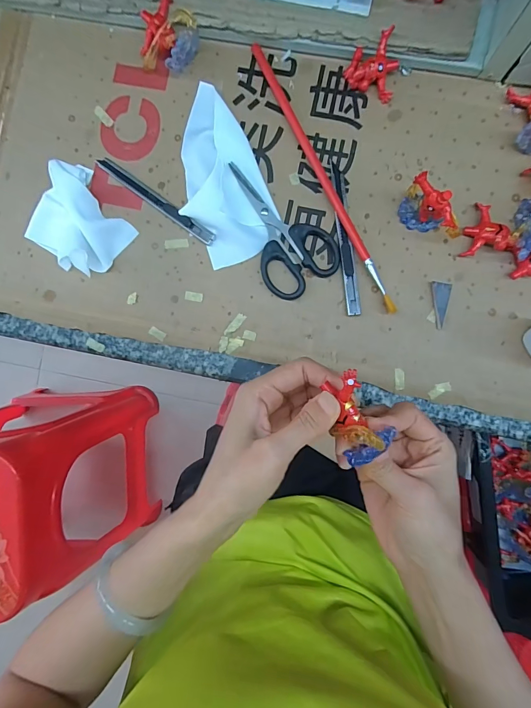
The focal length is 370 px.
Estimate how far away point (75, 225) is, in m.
0.304
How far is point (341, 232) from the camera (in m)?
0.312
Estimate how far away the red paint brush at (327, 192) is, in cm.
31.5
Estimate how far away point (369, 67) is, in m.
0.295
